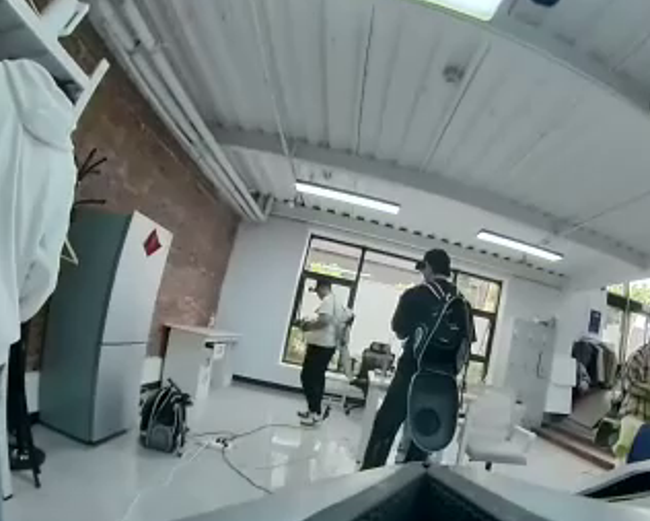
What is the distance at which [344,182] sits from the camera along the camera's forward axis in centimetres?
403.9

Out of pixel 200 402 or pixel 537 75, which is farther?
pixel 200 402

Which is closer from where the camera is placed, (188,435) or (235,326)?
(188,435)

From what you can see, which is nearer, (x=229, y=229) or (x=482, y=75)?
(x=482, y=75)

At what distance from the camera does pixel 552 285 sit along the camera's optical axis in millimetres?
4439

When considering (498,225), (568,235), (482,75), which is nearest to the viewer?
(482,75)

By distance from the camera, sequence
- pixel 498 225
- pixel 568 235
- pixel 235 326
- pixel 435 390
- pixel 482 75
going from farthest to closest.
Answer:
1. pixel 235 326
2. pixel 498 225
3. pixel 568 235
4. pixel 482 75
5. pixel 435 390

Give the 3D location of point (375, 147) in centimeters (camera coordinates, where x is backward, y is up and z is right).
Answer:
(-310.2, 114.1, 46.1)

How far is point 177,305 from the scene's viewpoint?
3846 mm

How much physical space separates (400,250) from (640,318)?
5.207 meters

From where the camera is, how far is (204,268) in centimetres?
441.3

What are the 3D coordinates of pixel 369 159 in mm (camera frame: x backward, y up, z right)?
(-3286, 1068, 429)

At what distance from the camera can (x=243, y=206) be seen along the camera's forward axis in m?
4.637

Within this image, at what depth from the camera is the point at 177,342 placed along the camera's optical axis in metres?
3.553

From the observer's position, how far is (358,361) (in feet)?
15.024

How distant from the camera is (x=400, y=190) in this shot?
379.4cm

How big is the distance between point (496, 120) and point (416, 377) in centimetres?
206.9

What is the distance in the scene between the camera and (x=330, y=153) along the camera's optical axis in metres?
3.337

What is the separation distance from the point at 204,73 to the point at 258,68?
1.769ft

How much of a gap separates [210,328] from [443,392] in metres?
3.835

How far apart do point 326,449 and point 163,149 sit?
10.263 feet

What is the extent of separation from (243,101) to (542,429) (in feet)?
19.337

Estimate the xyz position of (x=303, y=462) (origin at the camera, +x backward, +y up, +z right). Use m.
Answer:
(-2.137, -1.522, -0.245)
